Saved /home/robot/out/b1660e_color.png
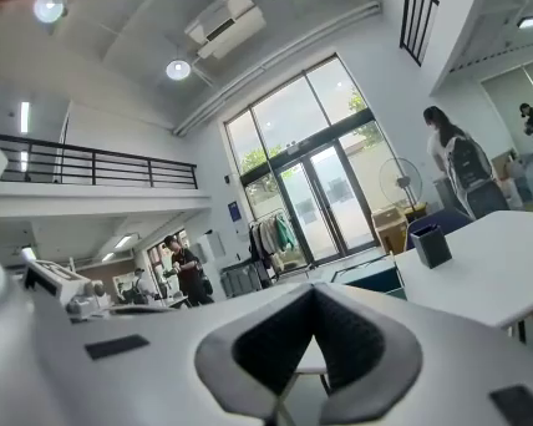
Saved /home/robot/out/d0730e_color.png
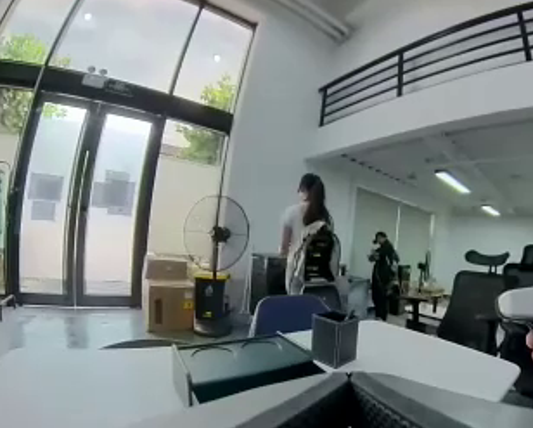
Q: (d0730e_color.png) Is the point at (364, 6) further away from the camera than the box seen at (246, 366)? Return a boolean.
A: true
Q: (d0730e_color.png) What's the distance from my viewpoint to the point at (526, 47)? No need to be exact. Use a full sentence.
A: The camera's distance to the point at (526, 47) comes out to 152 cm.
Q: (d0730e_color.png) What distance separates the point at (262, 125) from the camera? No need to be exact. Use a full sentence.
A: The depth of the point at (262, 125) is 404 cm.
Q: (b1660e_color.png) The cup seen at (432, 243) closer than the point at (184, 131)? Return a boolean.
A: true
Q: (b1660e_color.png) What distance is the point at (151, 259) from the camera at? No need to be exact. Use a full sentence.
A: The distance between the lens and the point at (151, 259) is 771 cm.
